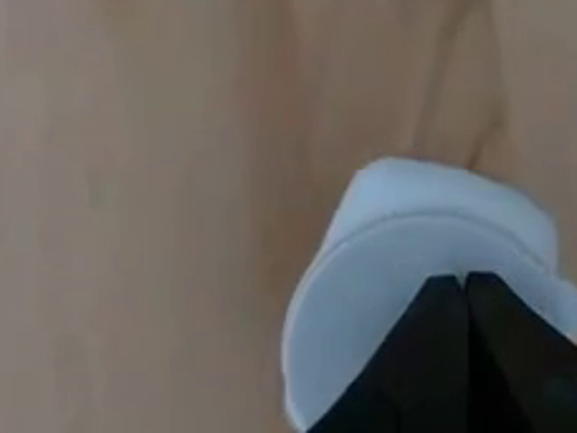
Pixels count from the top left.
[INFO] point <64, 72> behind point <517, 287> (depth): 5.5 cm
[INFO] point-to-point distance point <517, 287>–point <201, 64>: 7.8 cm
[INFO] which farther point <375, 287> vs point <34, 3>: point <34, 3>
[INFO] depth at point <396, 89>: 15.1 cm
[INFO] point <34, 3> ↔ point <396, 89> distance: 7.0 cm
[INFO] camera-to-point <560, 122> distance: 14.8 cm
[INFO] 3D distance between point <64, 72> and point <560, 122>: 9.4 cm
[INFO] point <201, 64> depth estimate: 15.6 cm
